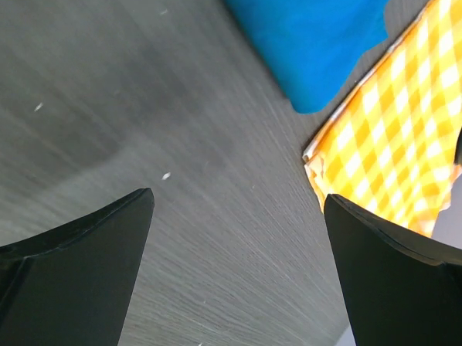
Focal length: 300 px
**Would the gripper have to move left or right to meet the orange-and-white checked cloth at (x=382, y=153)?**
My answer: right.

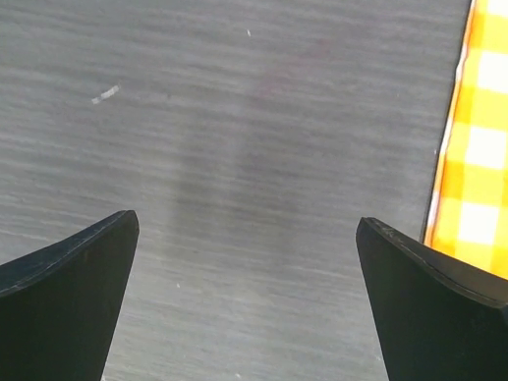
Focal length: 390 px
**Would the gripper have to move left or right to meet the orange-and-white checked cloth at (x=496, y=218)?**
My answer: right.

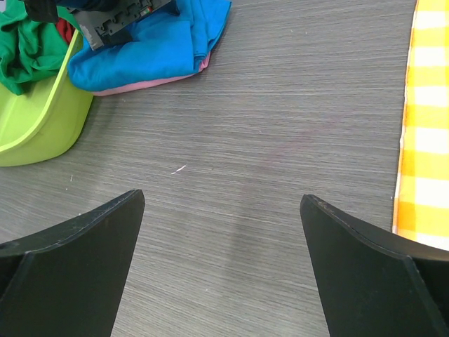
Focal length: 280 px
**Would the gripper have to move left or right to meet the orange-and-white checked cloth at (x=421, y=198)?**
My answer: right.

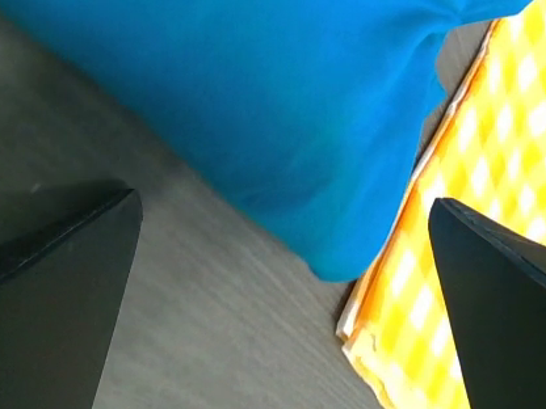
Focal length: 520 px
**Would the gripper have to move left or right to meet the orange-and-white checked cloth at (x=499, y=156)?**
My answer: right.

